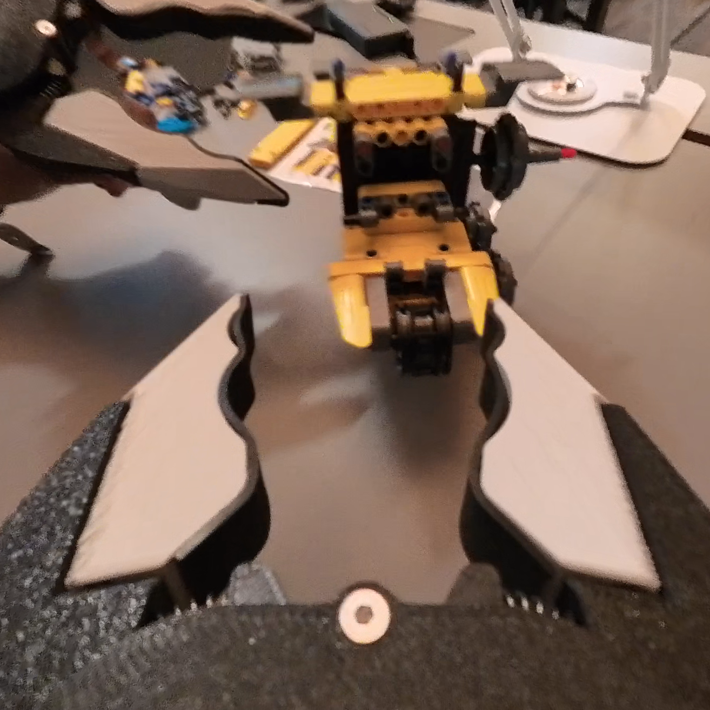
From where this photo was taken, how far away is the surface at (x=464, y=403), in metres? Maybe 0.23 m.
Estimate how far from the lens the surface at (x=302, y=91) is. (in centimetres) I'd say 18 cm.
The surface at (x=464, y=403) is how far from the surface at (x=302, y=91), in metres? I get 0.16 m.
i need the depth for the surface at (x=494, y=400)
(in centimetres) Looks like 10 cm.
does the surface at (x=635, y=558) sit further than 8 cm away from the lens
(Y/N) N.
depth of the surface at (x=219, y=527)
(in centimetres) About 7 cm from the camera.
